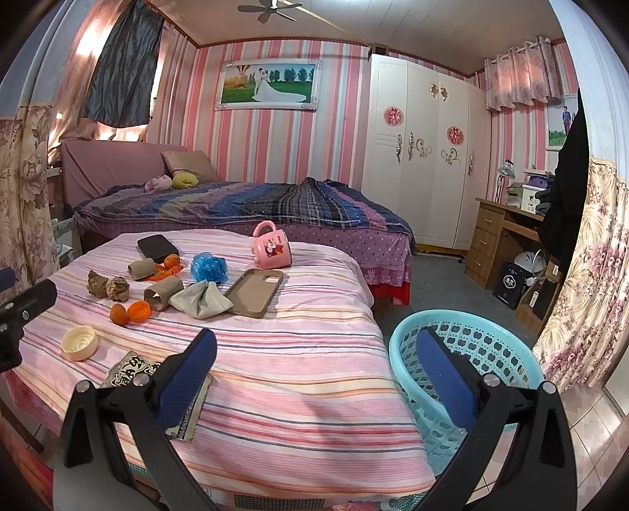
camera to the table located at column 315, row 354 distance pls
27 cm
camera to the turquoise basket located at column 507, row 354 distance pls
29 cm
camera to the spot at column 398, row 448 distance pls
16 cm
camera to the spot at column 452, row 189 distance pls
229 cm
